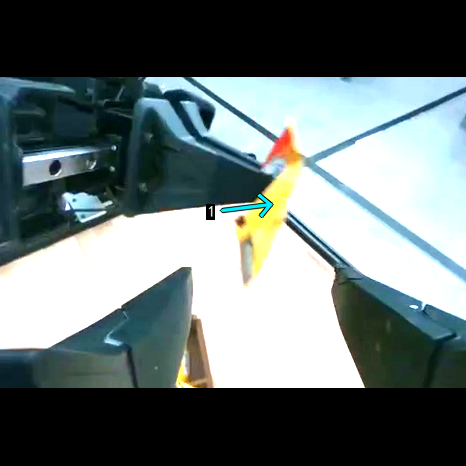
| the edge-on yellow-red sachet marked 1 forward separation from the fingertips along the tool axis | 3.8 centimeters |
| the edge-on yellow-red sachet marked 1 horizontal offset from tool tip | right by 0.3 centimeters |
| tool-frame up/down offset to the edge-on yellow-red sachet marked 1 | up by 1.8 centimeters |
